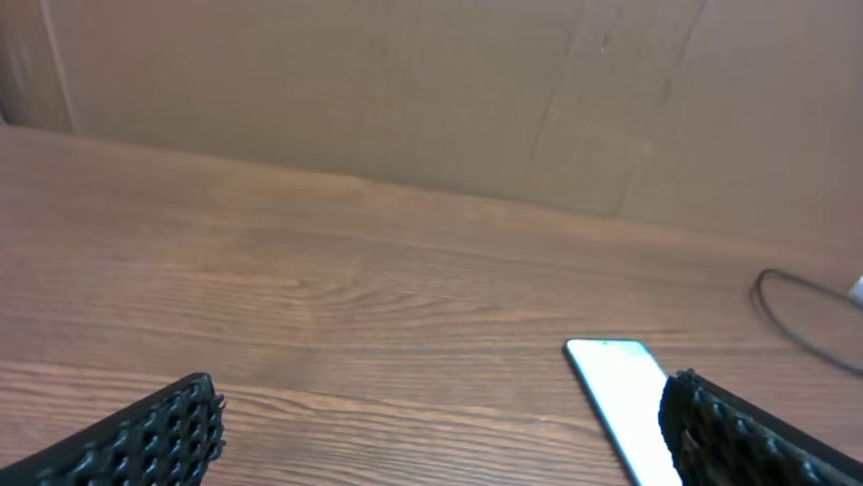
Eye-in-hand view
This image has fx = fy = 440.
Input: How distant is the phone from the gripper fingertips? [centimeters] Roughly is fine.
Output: Roughly 30 cm.
